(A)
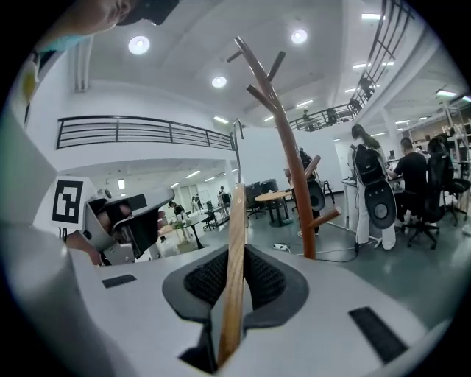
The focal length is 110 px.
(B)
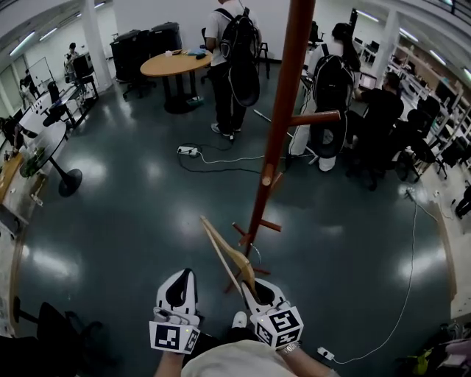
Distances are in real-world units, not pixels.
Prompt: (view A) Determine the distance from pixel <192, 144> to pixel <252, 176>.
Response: 2.96 m

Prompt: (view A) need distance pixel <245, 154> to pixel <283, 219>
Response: 3.54 m

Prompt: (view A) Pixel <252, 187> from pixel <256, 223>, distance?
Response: 1.63 m

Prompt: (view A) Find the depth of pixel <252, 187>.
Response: 4.53 m

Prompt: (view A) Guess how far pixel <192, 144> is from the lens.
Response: 3.63 m

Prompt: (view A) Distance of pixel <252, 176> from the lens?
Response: 5.21 m

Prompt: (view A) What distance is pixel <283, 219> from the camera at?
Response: 2.92 m

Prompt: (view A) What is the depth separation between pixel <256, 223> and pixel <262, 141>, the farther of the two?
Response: 1.34 m

